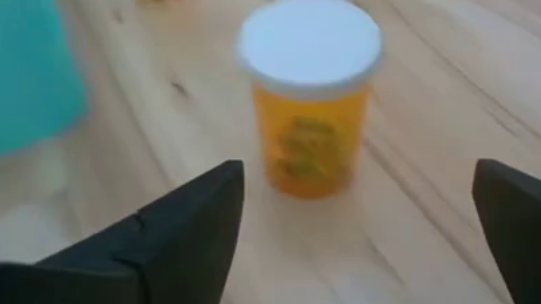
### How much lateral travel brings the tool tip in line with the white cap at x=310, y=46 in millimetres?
left 14 mm

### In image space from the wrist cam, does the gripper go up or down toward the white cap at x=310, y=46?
up

